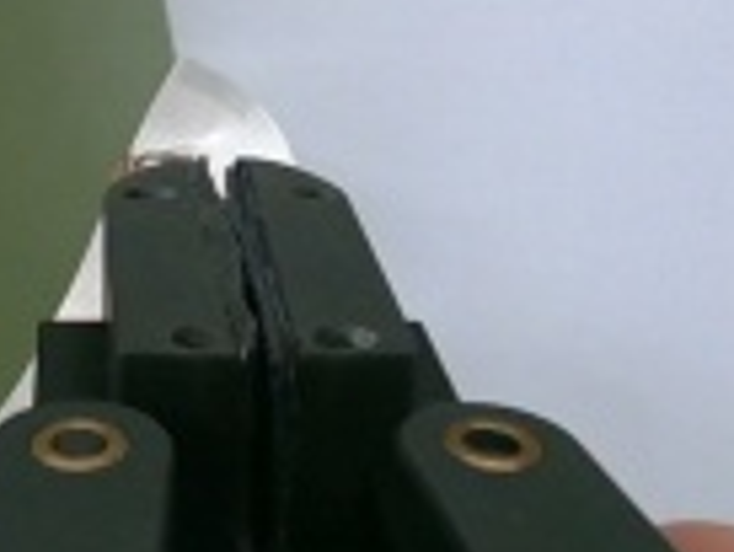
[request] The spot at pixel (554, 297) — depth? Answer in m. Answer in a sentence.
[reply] From where the picture was taken, the spot at pixel (554, 297) is about 0.278 meters away.
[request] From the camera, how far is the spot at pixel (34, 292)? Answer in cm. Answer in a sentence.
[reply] The spot at pixel (34, 292) appears at a camera distance of 21.4 centimeters.
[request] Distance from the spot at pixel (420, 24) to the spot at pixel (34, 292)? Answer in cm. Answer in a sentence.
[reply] The straight-line distance between the spot at pixel (34, 292) and the spot at pixel (420, 24) is 16.9 centimeters.
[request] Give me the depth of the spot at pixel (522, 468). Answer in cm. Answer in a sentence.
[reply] In this image, the depth of the spot at pixel (522, 468) is roughly 7.4 centimeters.
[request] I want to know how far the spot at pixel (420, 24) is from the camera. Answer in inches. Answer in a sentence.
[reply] The spot at pixel (420, 24) is at a depth of 13.5 inches.
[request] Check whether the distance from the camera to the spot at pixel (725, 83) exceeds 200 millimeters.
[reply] Yes
